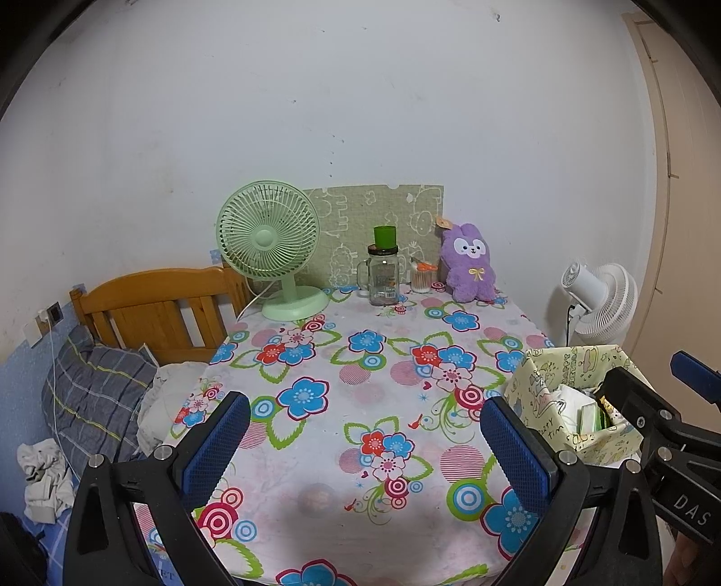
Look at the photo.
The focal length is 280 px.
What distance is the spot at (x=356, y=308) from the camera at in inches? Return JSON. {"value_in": 26.3}
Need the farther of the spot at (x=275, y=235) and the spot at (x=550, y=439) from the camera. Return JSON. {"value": "spot at (x=275, y=235)"}
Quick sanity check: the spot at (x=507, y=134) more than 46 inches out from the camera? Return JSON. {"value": false}
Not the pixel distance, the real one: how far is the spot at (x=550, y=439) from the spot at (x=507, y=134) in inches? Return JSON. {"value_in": 30.7}
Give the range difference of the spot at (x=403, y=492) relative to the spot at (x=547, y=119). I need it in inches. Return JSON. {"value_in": -11.3}
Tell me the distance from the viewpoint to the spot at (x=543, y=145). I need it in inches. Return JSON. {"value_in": 23.5}
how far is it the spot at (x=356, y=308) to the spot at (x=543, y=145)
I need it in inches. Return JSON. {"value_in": 30.1}
